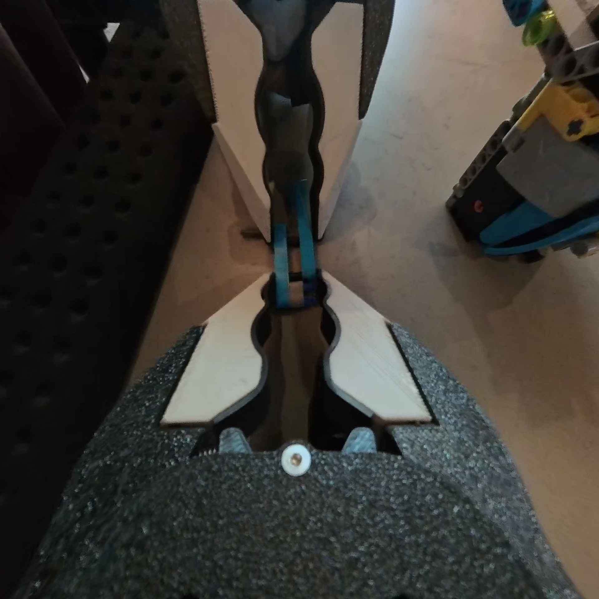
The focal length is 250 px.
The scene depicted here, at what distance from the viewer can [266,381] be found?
0.241ft

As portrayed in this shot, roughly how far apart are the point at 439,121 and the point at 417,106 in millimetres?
20

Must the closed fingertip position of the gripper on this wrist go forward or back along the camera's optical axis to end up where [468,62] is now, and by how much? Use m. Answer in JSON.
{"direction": "forward", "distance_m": 0.041}

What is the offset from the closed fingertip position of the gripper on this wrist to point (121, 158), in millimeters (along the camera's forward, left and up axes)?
(12, 116, 78)

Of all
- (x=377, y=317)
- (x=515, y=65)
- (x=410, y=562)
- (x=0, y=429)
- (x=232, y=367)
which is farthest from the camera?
(x=515, y=65)

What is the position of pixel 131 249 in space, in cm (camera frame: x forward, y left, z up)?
(14.9, 10.0, 3.0)

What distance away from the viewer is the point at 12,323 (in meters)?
0.14

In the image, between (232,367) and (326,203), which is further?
(326,203)

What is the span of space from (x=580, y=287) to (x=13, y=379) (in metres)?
0.31

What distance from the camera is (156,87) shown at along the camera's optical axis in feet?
0.59

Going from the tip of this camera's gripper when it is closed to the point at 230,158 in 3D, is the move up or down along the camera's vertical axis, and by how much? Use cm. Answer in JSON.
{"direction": "up", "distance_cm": 5.6}

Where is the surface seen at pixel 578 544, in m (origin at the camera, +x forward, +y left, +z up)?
(0.112, -0.125, -0.110)

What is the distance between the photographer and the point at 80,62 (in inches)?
13.06

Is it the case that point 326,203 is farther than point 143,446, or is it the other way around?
point 326,203

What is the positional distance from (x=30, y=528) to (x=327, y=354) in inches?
6.33

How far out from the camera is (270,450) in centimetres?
13.1

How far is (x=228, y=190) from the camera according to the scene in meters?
0.18

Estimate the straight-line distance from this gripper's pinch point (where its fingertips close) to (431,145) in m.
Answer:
0.13

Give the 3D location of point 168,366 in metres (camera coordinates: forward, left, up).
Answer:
(0.077, 0.040, -0.021)

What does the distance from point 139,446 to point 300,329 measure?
99 mm

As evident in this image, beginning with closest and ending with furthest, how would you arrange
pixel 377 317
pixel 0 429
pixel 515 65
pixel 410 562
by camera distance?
pixel 410 562 < pixel 377 317 < pixel 0 429 < pixel 515 65

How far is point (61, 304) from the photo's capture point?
140mm

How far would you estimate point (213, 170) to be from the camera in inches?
7.18

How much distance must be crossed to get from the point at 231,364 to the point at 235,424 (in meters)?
0.02

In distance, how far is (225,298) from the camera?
156 mm

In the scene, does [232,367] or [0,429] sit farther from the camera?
[0,429]

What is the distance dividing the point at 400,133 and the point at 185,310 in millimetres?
192
